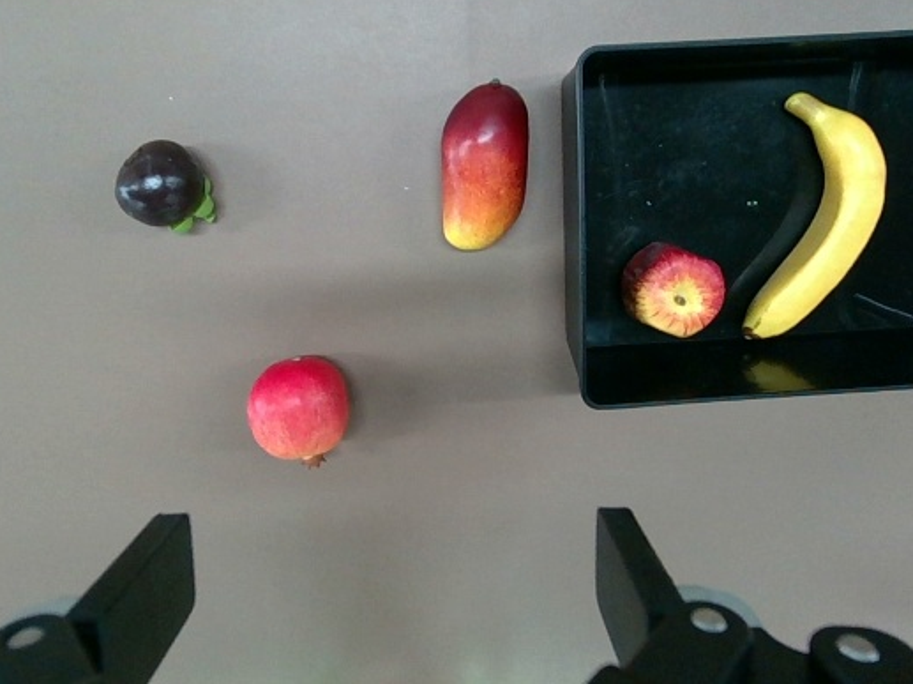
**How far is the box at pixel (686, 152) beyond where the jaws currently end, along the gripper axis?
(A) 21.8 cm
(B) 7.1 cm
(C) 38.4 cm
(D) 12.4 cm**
(C)

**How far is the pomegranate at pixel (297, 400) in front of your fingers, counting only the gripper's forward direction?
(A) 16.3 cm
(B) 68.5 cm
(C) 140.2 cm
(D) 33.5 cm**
(D)

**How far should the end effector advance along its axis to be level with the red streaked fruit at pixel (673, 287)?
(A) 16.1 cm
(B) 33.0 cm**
(B)

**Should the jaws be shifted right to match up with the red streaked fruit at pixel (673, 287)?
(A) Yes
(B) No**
(A)

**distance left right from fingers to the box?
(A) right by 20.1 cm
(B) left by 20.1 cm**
(A)

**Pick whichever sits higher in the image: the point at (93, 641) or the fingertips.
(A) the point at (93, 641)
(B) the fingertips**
(B)

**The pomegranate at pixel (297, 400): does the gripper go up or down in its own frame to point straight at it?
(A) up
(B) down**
(B)

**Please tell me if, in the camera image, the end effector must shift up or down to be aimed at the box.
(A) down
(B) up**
(B)

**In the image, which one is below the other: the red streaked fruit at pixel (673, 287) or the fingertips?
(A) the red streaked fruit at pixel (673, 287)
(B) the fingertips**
(B)

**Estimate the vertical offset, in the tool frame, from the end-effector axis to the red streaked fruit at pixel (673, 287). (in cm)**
up by 1.9 cm

